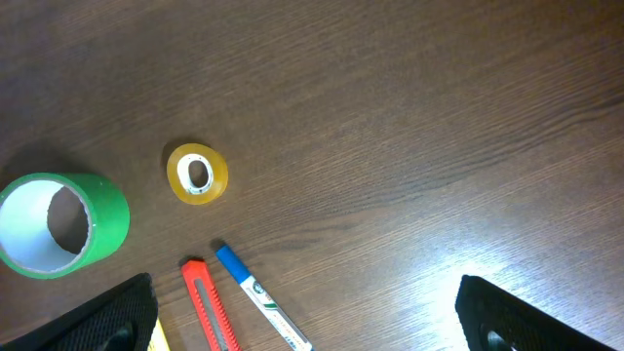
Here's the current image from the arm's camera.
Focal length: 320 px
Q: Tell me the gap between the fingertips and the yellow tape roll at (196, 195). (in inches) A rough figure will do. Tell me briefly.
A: About 9 inches.
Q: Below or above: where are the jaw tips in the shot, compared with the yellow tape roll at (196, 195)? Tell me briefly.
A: In the shot, the jaw tips are below the yellow tape roll at (196, 195).
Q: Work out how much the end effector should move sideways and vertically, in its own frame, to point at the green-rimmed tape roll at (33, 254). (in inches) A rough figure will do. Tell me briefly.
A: Shift 10 inches left and 4 inches down.
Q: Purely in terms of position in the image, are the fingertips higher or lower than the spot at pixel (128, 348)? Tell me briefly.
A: In the image, the fingertips appear higher than the spot at pixel (128, 348).
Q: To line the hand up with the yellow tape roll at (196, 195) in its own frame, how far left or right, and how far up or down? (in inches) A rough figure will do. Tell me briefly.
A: Move 4 inches left and 3 inches down.
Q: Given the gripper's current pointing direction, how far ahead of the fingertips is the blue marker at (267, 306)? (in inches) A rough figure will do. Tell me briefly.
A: 6 inches in the pointing direction.
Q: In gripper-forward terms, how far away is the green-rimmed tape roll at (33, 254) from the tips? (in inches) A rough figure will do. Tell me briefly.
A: Something like 6 inches.
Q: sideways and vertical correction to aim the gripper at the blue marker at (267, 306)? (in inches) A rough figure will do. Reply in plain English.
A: Needs 2 inches left and 7 inches down to point at the blue marker at (267, 306).
